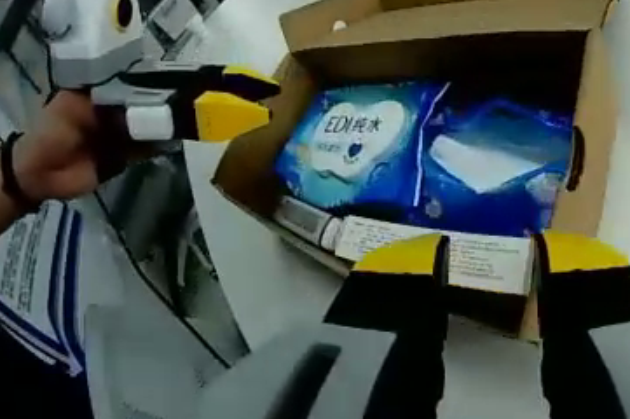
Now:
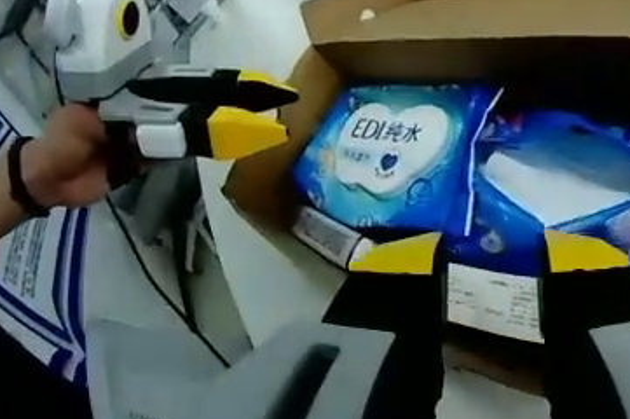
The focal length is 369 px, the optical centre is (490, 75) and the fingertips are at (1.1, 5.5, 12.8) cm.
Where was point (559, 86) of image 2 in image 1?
[498, 78]
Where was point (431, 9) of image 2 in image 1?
[396, 18]
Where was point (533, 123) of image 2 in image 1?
[474, 110]
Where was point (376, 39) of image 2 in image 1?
[346, 44]
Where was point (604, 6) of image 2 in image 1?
[540, 7]
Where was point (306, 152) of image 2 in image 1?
[286, 148]
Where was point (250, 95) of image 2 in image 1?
[234, 87]
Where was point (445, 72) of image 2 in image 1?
[404, 71]
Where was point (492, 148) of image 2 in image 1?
[437, 131]
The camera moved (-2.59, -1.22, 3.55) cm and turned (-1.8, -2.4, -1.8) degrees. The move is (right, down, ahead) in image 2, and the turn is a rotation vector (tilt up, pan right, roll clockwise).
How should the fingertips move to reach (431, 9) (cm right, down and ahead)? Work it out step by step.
Match in image 1: (396, 18)
Lens distortion: too large to triangulate
Depth by eye ≈ 33.3 cm
Right of the camera ≈ -5.4 cm
Down from the camera ≈ -6.1 cm
From the fingertips = (right, down, depth) - fingertips = (-5.4, -6.1, 33.3) - (1.1, 5.5, 12.8) = (-6.5, -11.6, 20.5) cm
If I closed now, would that point be between the fingertips? no
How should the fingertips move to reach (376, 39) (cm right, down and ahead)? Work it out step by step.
Match in image 1: (346, 44)
Lens distortion: too large to triangulate
Depth by eye ≈ 25.9 cm
Right of the camera ≈ -8.3 cm
Down from the camera ≈ -2.7 cm
From the fingertips = (right, down, depth) - fingertips = (-8.3, -2.7, 25.9) - (1.1, 5.5, 12.8) = (-9.4, -8.2, 13.1) cm
If I closed now, would that point be between the fingertips? no
